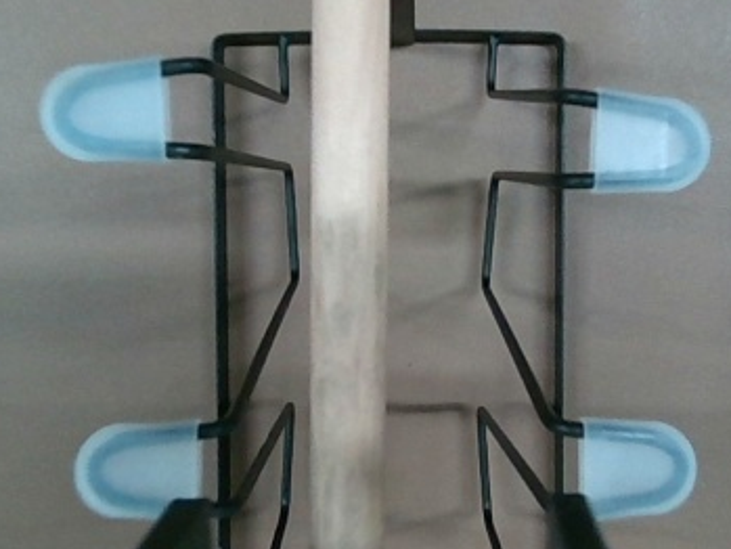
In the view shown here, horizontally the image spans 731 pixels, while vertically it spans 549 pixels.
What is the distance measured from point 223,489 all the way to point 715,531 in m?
0.192

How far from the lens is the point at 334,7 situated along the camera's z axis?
0.131 metres

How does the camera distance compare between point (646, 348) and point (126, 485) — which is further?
point (646, 348)

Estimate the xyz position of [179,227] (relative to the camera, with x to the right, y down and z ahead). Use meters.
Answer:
(-0.070, -0.018, 0.316)

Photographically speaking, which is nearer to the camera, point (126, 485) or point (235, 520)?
point (126, 485)

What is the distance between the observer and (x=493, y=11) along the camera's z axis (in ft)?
0.979

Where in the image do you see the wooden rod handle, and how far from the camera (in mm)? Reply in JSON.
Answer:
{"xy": [348, 233], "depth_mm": 134}

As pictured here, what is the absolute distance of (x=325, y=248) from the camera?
0.446ft

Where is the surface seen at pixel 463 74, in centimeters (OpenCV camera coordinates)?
(3.7, -7.6, 30.2)

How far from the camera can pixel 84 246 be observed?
0.319m

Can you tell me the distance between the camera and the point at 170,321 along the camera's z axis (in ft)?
1.048

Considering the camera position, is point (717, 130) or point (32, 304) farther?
point (32, 304)

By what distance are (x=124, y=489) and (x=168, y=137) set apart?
7.1 cm

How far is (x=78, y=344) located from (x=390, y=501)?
135 mm

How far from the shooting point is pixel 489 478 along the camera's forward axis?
316 millimetres

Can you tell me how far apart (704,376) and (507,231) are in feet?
0.311

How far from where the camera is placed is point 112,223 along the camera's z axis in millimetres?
317

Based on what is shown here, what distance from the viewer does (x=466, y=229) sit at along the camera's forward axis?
1.010 ft
